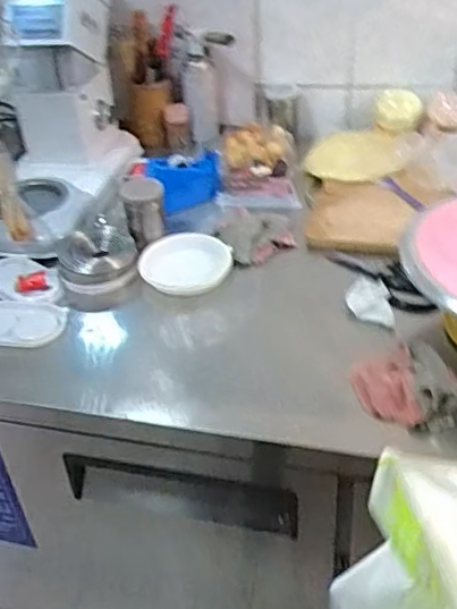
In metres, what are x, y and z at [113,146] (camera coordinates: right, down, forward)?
(-0.220, -0.303, 1.259)

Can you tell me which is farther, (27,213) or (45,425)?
(27,213)

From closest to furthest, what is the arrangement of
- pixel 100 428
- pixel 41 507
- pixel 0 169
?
pixel 100 428
pixel 41 507
pixel 0 169

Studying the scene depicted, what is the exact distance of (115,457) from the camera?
86.9 cm

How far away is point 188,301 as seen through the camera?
0.973m

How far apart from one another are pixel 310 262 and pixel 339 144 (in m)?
0.338

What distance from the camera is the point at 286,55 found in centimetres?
126.4

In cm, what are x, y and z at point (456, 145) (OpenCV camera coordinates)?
(37.5, -26.1, 109.6)

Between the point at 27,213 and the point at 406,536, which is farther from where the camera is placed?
the point at 27,213

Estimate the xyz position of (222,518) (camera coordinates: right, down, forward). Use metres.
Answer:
(-0.008, 0.283, 0.910)

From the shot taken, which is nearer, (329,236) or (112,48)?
(329,236)

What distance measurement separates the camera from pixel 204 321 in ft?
3.143

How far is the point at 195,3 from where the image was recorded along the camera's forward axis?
1.203 metres

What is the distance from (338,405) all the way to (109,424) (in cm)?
29.1

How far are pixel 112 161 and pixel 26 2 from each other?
333 mm

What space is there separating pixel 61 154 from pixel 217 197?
335 mm

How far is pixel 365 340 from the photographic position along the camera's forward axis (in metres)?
0.907

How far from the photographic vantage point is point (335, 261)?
1.021 meters

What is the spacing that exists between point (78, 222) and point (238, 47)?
0.446 metres

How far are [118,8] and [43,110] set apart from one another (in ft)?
0.740

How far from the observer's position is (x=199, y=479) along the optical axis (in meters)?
0.868

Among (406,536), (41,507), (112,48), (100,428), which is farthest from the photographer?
(112,48)

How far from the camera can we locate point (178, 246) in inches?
40.00
